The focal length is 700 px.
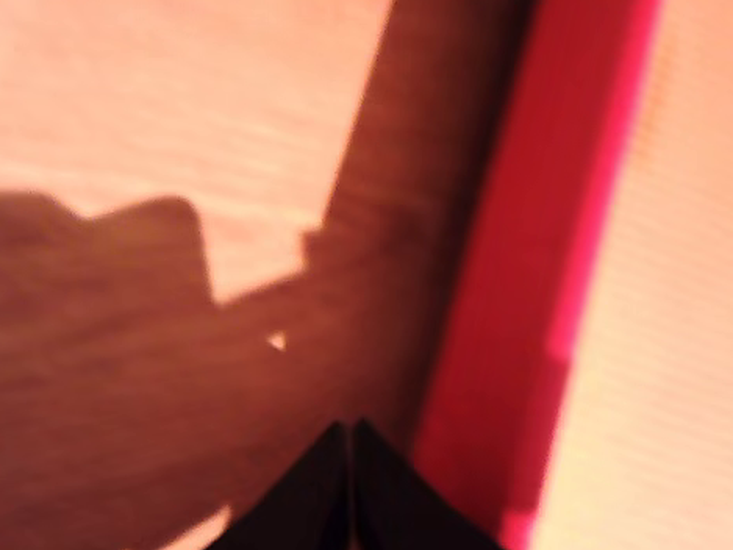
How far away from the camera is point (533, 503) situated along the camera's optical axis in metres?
0.118

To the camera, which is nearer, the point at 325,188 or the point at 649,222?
the point at 325,188

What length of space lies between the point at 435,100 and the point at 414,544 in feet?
0.428

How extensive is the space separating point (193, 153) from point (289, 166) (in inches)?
0.95

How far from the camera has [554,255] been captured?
132mm

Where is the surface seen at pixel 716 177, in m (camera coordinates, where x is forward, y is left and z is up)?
(0.271, -0.129, 0.036)

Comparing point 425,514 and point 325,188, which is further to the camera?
point 325,188

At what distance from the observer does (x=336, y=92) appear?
16.8 cm

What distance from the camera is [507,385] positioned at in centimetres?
13.0

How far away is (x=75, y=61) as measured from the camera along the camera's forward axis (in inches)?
5.06

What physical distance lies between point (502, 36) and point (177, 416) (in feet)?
0.455

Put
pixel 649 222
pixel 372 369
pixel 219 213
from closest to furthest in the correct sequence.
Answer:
pixel 219 213
pixel 372 369
pixel 649 222

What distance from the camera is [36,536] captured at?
0.127 meters

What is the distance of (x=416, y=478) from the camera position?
105mm

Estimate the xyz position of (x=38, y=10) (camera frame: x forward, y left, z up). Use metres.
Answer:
(0.124, 0.058, 0.047)

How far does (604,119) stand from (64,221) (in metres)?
0.100

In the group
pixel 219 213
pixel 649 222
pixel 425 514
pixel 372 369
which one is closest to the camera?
pixel 425 514

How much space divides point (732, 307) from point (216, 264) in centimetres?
21.2

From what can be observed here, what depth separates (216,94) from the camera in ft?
0.484

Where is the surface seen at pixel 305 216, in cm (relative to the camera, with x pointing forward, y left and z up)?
(16.4, 1.4, 1.4)

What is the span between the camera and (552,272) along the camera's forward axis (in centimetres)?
13.0

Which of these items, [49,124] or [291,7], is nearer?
[49,124]

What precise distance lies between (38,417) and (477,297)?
0.296 ft
